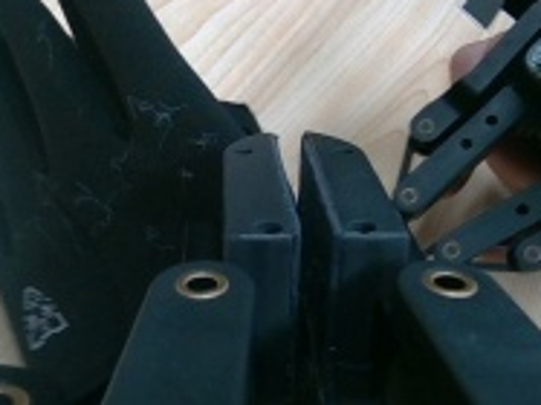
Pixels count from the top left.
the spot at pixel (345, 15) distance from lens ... 32.9 cm
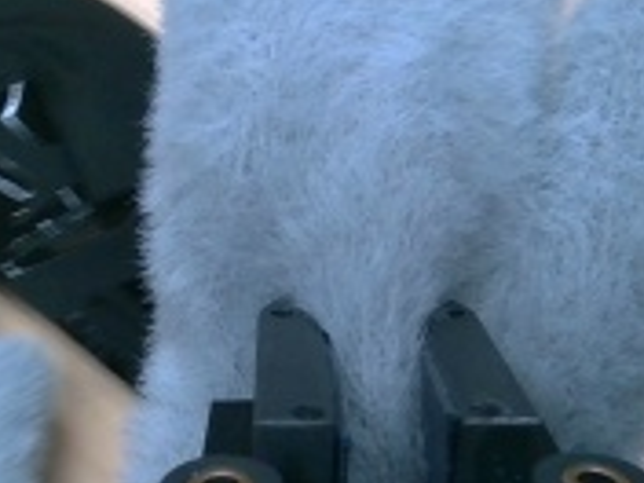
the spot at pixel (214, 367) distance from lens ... 12.2 cm
